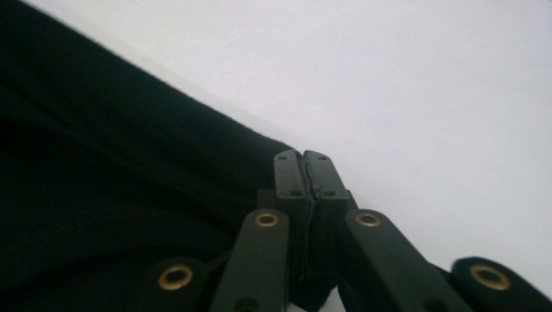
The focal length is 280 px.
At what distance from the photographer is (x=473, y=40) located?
0.206 meters

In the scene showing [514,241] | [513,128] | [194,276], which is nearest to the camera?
[194,276]

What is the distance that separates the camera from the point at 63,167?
13.9 centimetres

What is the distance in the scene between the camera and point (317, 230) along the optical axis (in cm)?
8.1

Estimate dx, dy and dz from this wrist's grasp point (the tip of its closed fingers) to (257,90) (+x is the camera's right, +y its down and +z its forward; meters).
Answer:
(-0.019, -0.043, 0.043)

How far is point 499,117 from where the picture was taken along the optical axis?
0.538 ft

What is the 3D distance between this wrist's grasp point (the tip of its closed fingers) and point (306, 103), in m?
0.056

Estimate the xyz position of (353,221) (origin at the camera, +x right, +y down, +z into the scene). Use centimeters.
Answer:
(1.9, 1.6, 6.9)

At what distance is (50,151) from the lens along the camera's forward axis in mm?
143

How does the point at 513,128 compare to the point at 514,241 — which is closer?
the point at 514,241

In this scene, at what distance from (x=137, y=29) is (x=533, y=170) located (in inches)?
9.27

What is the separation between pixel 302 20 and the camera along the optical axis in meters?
0.196

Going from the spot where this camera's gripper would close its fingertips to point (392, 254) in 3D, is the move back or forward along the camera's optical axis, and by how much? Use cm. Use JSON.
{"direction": "back", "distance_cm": 5.4}

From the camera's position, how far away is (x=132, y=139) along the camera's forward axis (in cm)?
14.5

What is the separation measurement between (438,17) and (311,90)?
14.0cm

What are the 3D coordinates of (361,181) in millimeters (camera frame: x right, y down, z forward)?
(40, 12, 132)

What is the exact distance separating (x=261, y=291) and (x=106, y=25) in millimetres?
189

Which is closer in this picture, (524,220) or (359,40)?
(524,220)

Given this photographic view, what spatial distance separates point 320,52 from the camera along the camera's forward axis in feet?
0.588

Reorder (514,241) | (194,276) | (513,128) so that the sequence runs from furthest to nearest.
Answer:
(513,128)
(514,241)
(194,276)

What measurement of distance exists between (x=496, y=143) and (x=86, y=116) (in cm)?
22.5

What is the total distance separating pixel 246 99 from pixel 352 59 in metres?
0.077

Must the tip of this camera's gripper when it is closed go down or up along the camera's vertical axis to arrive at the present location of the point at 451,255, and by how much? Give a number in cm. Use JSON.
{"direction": "down", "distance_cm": 3.5}

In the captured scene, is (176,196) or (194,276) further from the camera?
(176,196)

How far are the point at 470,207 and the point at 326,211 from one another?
9.1 cm

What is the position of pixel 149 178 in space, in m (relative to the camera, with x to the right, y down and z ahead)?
(-0.058, 0.010, 0.129)

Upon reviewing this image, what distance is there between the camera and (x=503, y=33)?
0.216 metres
